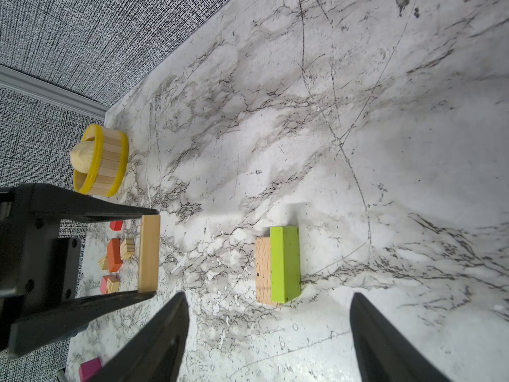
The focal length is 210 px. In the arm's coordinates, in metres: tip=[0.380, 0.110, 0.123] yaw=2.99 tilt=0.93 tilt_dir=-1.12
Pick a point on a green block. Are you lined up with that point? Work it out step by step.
Green block: at (284, 235)
Where the gripper would land, going straight down: (346, 275)
Offset right in the picture ≈ -0.042 m
Offset up in the picture ≈ 0.031 m
Picture right, in the arm's axes = (cos(yaw), sin(yaw)) = (cos(2.99), sin(2.99)) = (-0.989, 0.151)
Picture up, in the arm's axes = (-sin(yaw), cos(yaw)) = (-0.151, -0.989)
Move = offset right × picture right + offset up × picture up = -0.042 × (-0.989, 0.151) + 0.031 × (-0.151, -0.989) = (0.037, -0.037) m
New position = tip + move = (0.380, 0.110) + (0.037, -0.037) = (0.417, 0.073) m
Distance to move = √(0.037² + (-0.037)²) = 0.052 m
Lined up (within 0.02 m)? 0.052 ≥ 0.02, so no
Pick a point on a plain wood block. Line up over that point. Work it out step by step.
Plain wood block: at (150, 220)
Where the gripper would land, going straight down: (346, 275)
Offset right in the picture ≈ -0.131 m
Offset up in the picture ≈ 0.043 m
Picture right, in the arm's axes = (cos(yaw), sin(yaw)) = (cos(2.99), sin(2.99)) = (-0.989, 0.151)
Picture up, in the arm's axes = (-sin(yaw), cos(yaw)) = (-0.151, -0.989)
Move = offset right × picture right + offset up × picture up = -0.131 × (-0.989, 0.151) + 0.043 × (-0.151, -0.989) = (0.123, -0.062) m
New position = tip + move = (0.380, 0.110) + (0.123, -0.062) = (0.503, 0.048) m
Distance to move = √(0.123² + (-0.062)²) = 0.138 m
Lined up before the move (within 0.02 m)? 0.138 ≥ 0.02, so no
